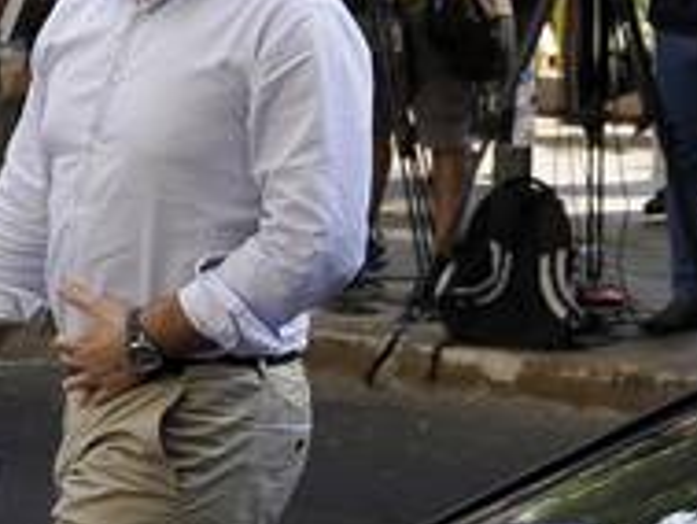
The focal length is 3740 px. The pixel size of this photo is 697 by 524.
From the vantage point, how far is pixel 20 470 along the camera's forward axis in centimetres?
949

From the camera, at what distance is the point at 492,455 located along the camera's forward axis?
9904 mm

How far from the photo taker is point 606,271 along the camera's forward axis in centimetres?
1268

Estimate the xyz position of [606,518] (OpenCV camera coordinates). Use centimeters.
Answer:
(26, 25, 373)

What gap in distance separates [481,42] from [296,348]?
682cm

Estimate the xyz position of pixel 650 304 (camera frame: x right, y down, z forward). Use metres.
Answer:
(0.96, 0.14, 11.98)

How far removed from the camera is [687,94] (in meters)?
11.1

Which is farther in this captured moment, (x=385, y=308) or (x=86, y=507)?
(x=385, y=308)

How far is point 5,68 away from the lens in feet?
38.9

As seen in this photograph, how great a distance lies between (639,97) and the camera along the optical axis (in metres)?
12.3

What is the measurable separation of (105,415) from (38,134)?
47cm

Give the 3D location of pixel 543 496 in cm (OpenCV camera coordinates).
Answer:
(20, 24, 391)

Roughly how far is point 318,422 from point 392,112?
1975 mm

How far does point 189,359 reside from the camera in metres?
5.14

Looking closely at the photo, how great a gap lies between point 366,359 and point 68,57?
5.69 m

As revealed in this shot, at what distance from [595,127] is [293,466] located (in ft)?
22.4

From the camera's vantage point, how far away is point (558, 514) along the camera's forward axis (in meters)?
3.83

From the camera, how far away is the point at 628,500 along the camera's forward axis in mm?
3745

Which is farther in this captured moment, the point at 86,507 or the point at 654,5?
the point at 654,5

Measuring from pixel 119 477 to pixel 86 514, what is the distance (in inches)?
3.1
